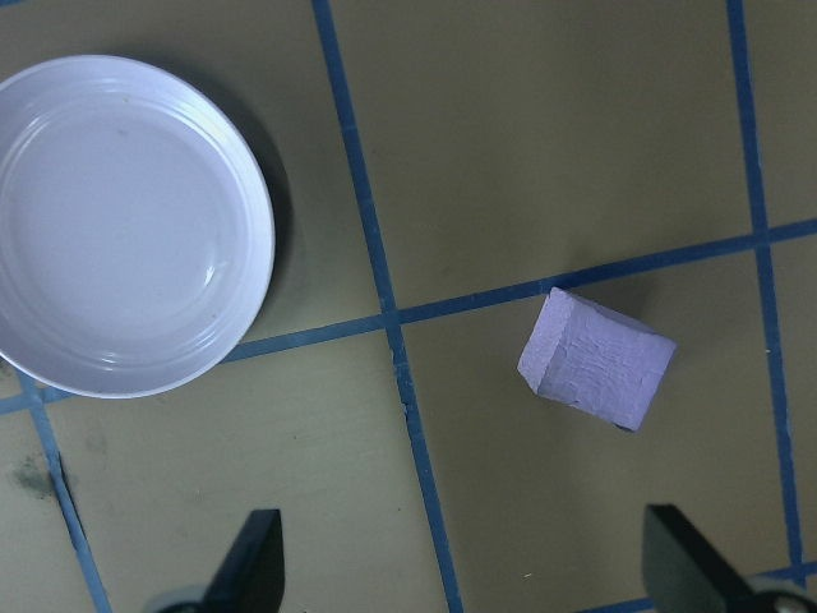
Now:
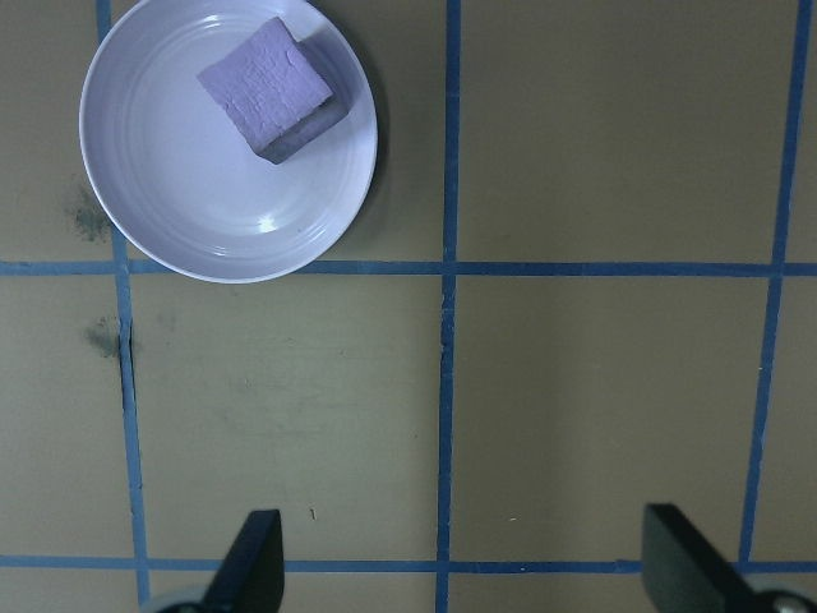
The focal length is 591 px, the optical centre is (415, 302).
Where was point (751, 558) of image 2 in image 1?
[804, 560]
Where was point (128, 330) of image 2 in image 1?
[58, 464]
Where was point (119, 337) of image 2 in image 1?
[50, 474]
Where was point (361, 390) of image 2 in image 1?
[327, 473]
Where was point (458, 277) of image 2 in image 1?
[404, 327]
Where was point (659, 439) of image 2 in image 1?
[671, 454]
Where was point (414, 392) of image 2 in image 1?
[385, 463]
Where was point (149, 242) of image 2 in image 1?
[50, 368]
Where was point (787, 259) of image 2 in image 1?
[770, 224]
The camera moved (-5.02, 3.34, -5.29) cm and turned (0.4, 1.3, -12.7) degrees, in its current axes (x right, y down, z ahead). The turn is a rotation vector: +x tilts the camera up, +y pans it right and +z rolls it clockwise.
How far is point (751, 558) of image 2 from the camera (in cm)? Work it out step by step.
Match in image 1: (804, 560)
Lens distortion: small
With the camera's turn undone = (804, 560) rotated by (-0.4, -1.3, 12.7) degrees = (721, 639)
Disparity in y = 639 - 558 = 81 px
Pixels from centre = 639 - 302 = 337 px
Depth = (focal length * move down - pixels from centre * move ahead) / disparity = (591 * 3.34 - 337 * (-5.29)) / 81 = (1973.94 - (-1782.73)) / 81 = 3756.67 / 81 = 46.4 cm
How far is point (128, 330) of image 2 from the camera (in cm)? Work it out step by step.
Match in image 1: (58, 464)
Lens distortion: small
With the camera's turn undone = (58, 464) rotated by (-0.4, -1.3, 12.7) degrees = (11, 385)
Disparity in x = 11 - 128 = -117 px
Pixels from centre = 11 - 415 = -404 px
Depth = (focal length * move right - pixels from centre * move ahead) / disparity = (591 * (-5.02) - (-404) * (-5.29)) / (-117) = (-2966.82 - 2137.16) / (-117) = -5103.98 / (-117) = 43.6 cm
